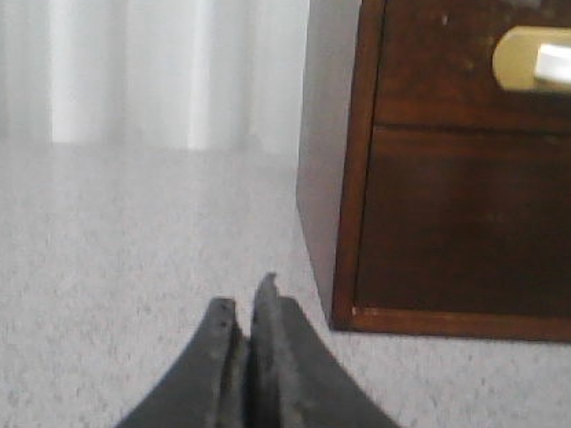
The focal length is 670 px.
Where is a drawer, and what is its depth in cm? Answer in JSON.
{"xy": [497, 223], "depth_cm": 35.9}
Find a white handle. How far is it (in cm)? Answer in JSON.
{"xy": [564, 65], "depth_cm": 31.3}
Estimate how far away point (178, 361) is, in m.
0.10
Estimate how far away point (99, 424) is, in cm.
28.7
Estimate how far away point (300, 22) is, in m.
0.76
